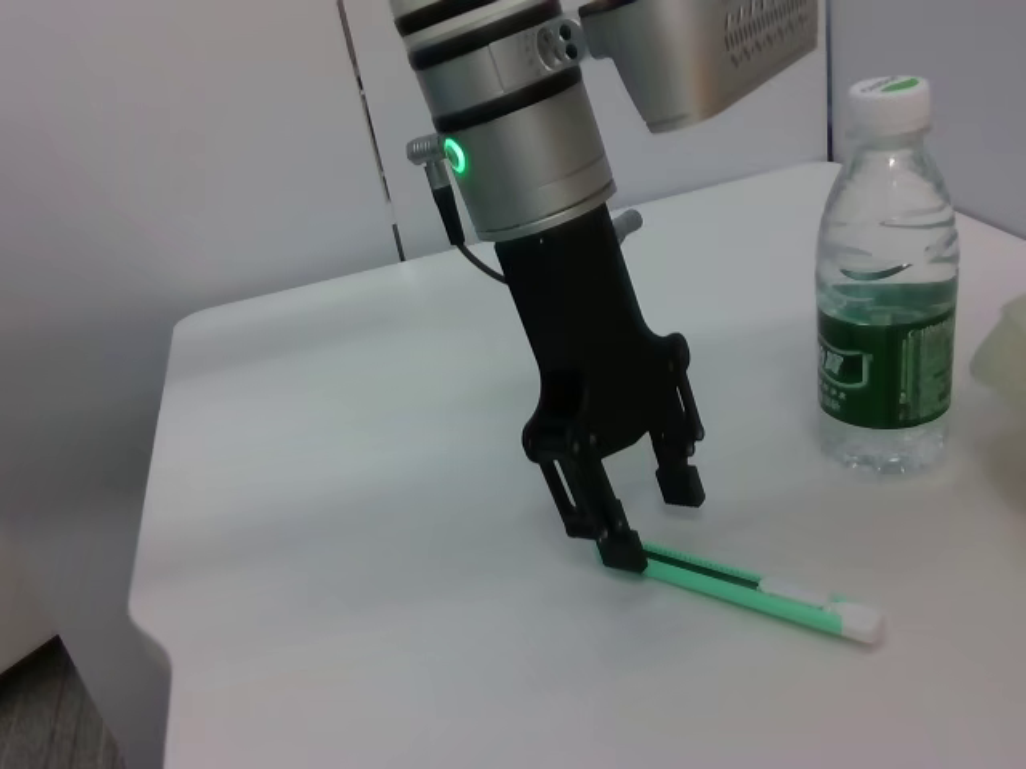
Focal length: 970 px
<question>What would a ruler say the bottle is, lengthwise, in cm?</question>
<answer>My estimate is 17.7 cm.</answer>
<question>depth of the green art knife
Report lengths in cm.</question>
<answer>40.3 cm or so.</answer>
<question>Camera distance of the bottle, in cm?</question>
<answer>I'd estimate 42.0 cm.</answer>
